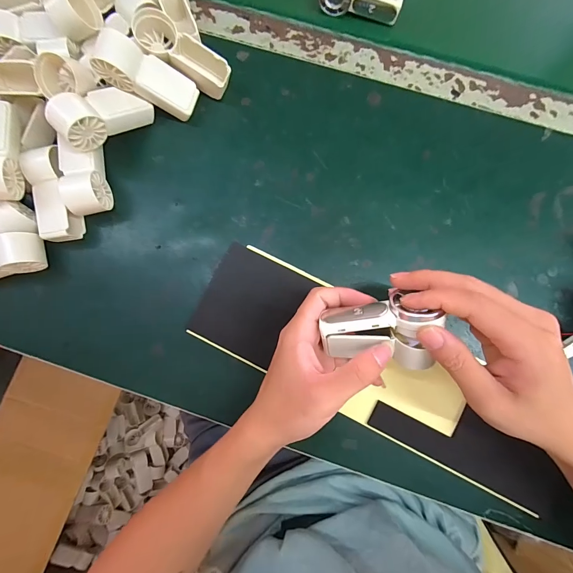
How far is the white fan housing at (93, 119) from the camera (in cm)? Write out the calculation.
Endpoints: (47, 121), (153, 108)
True size ≈ 10.9 cm
Size in the image = √((153 - 47)² + (121 - 108)²) = 107 px
Focal length ≈ 300 px
Depth = focal length × true size / size in the image = 300 × 10.9 / 107 = 30.6 cm
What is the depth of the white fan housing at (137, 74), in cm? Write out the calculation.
Endpoints: (94, 44), (195, 105)
True size ≈ 11.9 cm
Size in the image = √((195 - 94)² + (105 - 44)²) = 118 px
Depth = focal length × true size / size in the image = 300 × 11.9 / 118 = 30.3 cm
